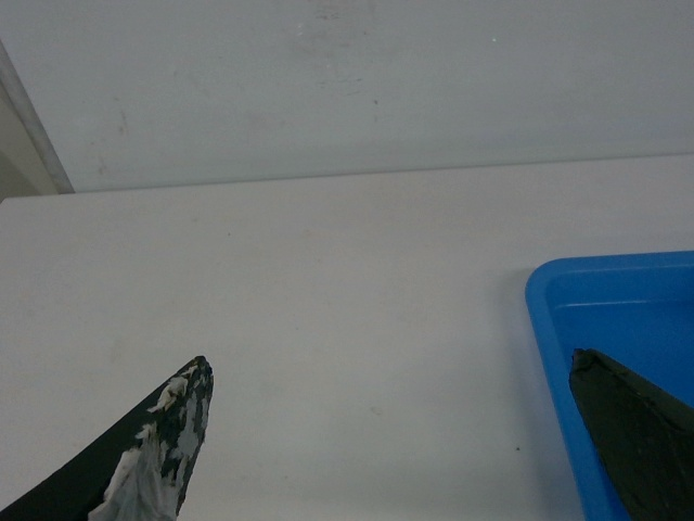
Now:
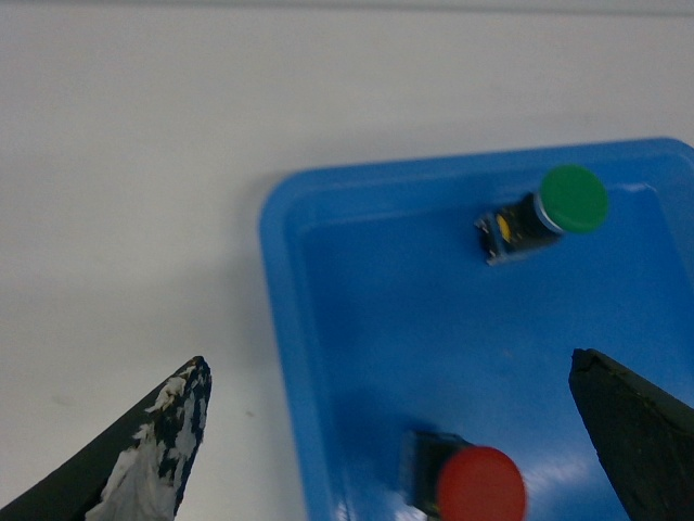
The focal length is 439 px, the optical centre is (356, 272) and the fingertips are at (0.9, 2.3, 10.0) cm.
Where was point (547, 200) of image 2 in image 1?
out of view
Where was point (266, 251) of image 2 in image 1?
[533, 318]
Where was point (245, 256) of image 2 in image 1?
[512, 329]
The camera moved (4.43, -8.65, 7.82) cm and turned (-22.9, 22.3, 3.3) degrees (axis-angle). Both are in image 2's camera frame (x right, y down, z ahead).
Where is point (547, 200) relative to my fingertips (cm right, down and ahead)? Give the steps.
Match in image 1: out of view, so can't triangulate
Depth by eye ≈ 21.9 cm
Right of the camera = (x - centre x) × depth / focal length = (547 - 356) × 21.9 / 439 = 9.5 cm
Down from the camera = (y - centre y) × depth / focal length = (200 - 272) × 21.9 / 439 = -3.6 cm
From the fingertips = (right, down, depth) - fingertips = (9.5, -3.6, 21.9) - (0.9, 2.3, 10.0) = (8.6, -5.9, 11.9) cm
Between the fingers? no
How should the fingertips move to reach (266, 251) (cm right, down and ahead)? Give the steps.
Match in image 1: (533, 318)
Lens distortion: small
Corrected for the turn = (533, 318) rotated by (22.9, -22.3, -3.3) degrees = (352, 134)
Shift in y = 134 - 251 = -117 px
Pixels from centre = 134 - 272 = -138 px
Depth = (focal length × move down - pixels from centre × move ahead) / shift = (439 × (-8.65) - (-138) × 7.82) / (-117) = (-3797.35 - (-1079.16)) / (-117) = -2718.19 / (-117) = 23.2 cm
Right of the camera = (x - centre x) × depth / focal length = (266 - 356) × 23.2 / 439 = -4.8 cm
Down from the camera = (y - centre y) × depth / focal length = (251 - 272) × 23.2 / 439 = -1.1 cm
From the fingertips = (right, down, depth) - fingertips = (-4.8, -1.1, 23.2) - (0.9, 2.3, 10.0) = (-5.7, -3.4, 13.2) cm
Between the fingers? no
